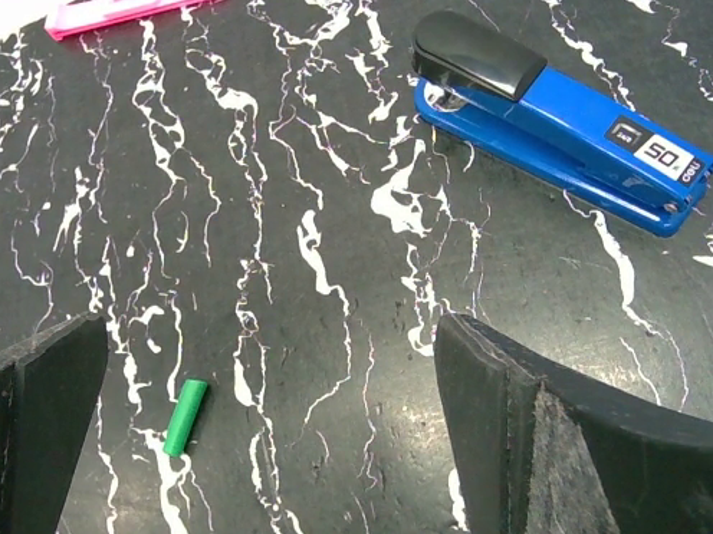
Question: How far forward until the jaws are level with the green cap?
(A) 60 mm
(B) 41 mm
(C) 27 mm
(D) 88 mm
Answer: (A)

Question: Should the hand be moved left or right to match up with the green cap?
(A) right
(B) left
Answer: (B)

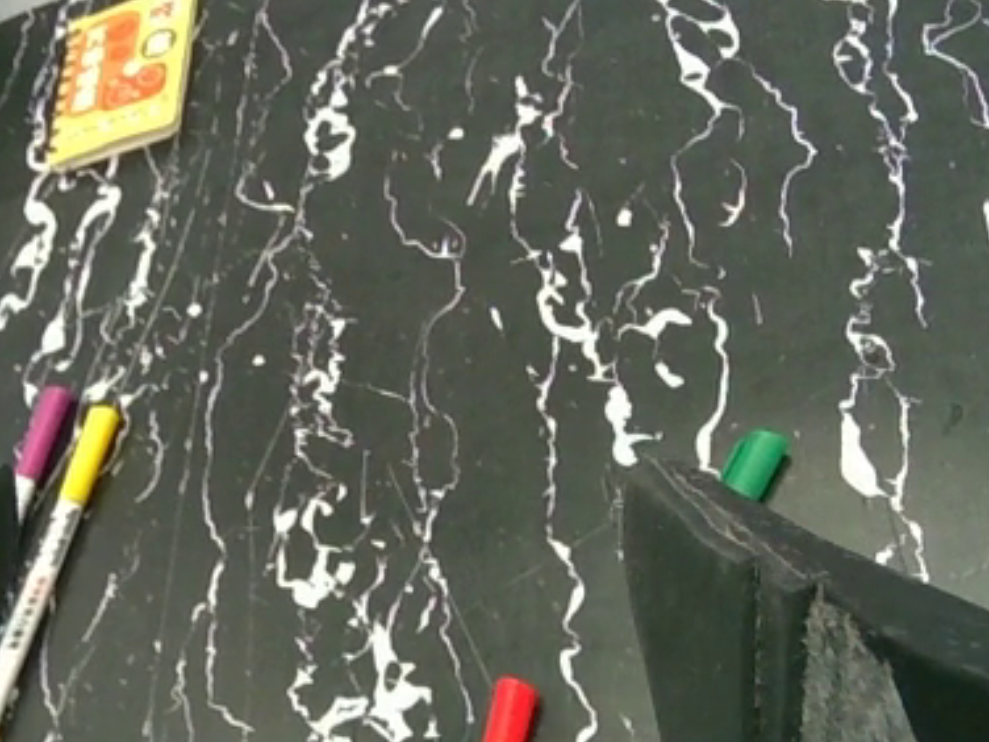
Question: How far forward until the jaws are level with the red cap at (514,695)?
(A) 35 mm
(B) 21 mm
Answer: (A)

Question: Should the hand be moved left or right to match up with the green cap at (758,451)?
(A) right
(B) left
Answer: (A)

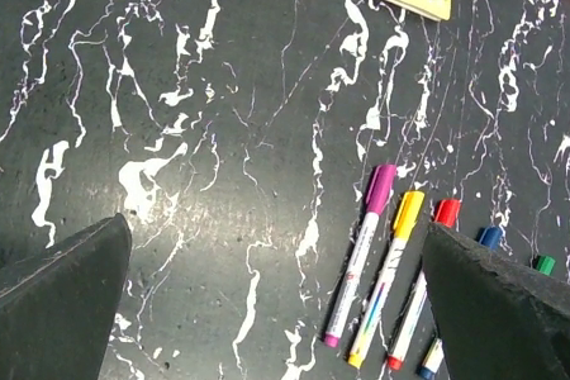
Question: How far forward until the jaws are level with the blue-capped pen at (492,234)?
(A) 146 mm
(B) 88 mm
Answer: (A)

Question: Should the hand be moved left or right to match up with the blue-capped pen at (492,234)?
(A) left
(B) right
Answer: (B)

